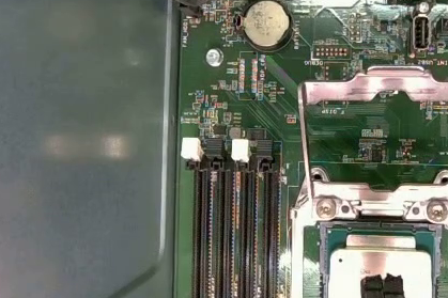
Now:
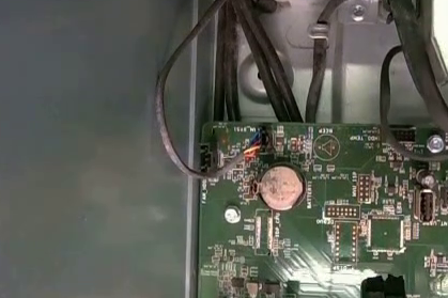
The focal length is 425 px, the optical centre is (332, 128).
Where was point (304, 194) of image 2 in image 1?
[291, 33]
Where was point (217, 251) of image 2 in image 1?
[198, 97]
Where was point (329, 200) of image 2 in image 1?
[318, 39]
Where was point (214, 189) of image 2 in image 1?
[195, 31]
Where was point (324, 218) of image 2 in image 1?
[312, 59]
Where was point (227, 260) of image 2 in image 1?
[208, 106]
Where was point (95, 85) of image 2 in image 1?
out of view
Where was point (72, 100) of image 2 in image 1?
out of view
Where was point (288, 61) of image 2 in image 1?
out of view
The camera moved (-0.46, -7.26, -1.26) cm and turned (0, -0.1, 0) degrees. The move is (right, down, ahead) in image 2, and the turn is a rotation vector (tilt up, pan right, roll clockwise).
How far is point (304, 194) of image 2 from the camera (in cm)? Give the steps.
In image 1: (291, 33)
Lens distortion: small
Without the rotation = (291, 33) rotated by (0, 0.1, 0) degrees = (292, 33)
Parallax in y = 33 - 194 = -161 px
Pixels from centre = 33 - 128 = -95 px
Depth = (focal length * move down - pixels from centre * move ahead) / parallax = (425 * (-7.26) - (-95) * (-1.26)) / (-161) = (-3085.5 - 119.7) / (-161) = -3205.2 / (-161) = 19.9 cm
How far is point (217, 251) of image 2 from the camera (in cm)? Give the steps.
In image 1: (198, 97)
Lens distortion: small
Without the rotation = (198, 97) rotated by (0, 0.1, 0) degrees = (199, 97)
Parallax in y = 97 - 251 = -154 px
Pixels from centre = 97 - 128 = -31 px
Depth = (focal length * move down - pixels from centre * move ahead) / parallax = (425 * (-7.26) - (-31) * (-1.26)) / (-154) = (-3085.5 - 39.06) / (-154) = -3124.56 / (-154) = 20.3 cm
